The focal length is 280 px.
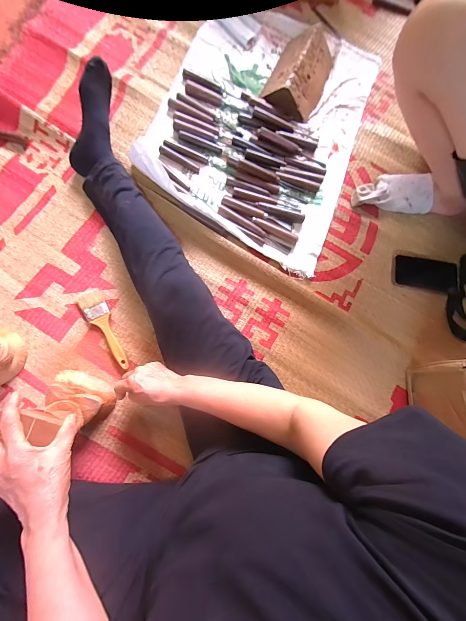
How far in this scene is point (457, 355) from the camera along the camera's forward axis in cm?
63.5

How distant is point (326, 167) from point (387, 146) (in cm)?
17.8

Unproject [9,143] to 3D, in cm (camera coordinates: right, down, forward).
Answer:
(-48.9, -36.5, 60.2)

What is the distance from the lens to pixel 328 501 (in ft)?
0.68

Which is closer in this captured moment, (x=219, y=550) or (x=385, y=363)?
(x=219, y=550)

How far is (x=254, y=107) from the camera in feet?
2.16

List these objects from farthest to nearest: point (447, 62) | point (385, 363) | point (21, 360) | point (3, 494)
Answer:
point (385, 363) > point (21, 360) > point (447, 62) > point (3, 494)

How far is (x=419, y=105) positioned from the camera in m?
0.46

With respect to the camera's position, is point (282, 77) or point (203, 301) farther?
point (282, 77)

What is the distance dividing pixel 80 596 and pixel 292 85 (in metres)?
0.93

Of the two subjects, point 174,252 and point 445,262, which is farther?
point 445,262

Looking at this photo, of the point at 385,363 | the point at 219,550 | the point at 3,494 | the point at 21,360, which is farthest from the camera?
the point at 385,363

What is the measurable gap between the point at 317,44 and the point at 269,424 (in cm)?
84.1

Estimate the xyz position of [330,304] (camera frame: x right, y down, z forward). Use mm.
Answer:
(214, -13, 606)

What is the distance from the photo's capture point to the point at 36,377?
54.2 centimetres

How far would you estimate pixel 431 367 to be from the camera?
0.56 meters

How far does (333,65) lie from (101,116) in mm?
599

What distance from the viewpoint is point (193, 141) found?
0.65 meters

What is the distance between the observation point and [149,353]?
1.882 ft

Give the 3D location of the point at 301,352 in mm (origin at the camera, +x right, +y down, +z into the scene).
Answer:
(149, 92, 604)

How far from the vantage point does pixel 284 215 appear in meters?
0.64

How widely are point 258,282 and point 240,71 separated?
532 millimetres

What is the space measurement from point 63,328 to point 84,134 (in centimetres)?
39.5
